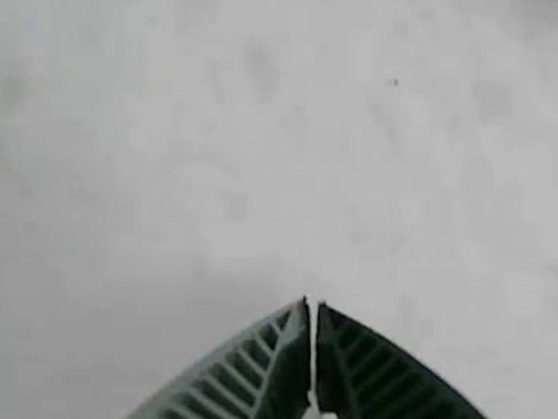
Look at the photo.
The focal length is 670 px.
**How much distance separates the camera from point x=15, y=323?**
154 millimeters.

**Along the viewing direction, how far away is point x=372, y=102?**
144 millimeters.

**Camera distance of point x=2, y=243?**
158 millimeters.

